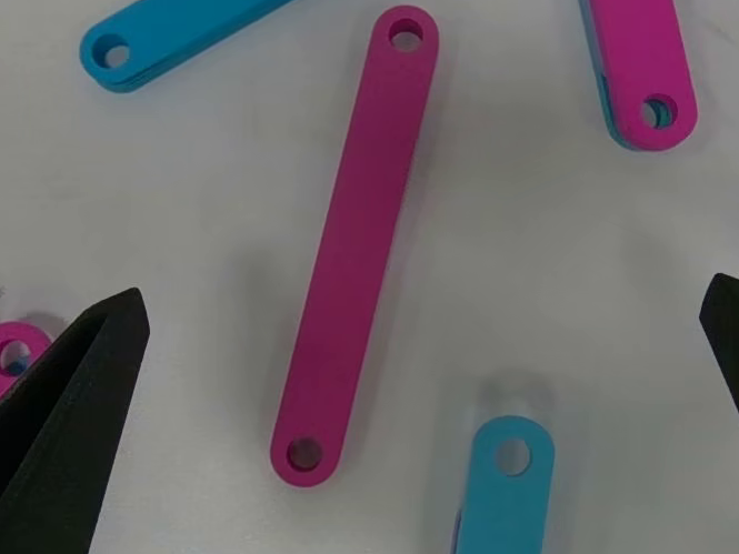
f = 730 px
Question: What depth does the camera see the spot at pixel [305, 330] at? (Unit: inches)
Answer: 7.3

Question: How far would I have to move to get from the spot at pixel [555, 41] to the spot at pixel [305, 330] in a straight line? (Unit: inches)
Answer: 4.1

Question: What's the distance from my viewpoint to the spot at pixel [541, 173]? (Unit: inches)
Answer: 7.7

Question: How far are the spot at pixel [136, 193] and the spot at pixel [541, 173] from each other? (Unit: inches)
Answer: 4.3

